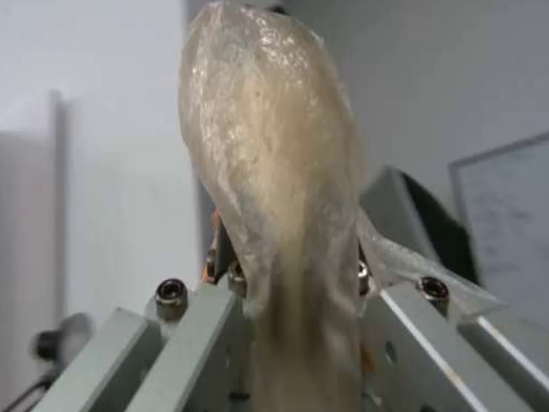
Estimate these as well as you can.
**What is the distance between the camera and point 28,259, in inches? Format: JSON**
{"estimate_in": 44.0}

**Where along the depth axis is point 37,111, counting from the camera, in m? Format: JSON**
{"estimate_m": 1.191}

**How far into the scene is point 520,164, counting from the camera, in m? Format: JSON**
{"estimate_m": 2.411}

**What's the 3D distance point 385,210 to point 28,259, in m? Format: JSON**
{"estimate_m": 1.473}

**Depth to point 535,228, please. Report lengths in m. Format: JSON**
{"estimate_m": 2.359}

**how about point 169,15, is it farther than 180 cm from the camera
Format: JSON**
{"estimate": false}

